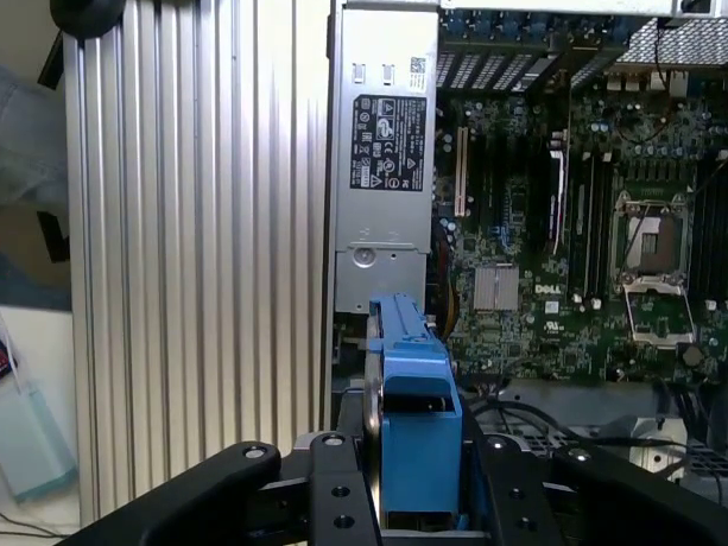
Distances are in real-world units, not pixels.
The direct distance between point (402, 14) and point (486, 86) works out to 15.5 cm.
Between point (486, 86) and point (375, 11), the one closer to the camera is point (375, 11).
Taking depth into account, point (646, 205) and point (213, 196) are 44.3 cm apart.
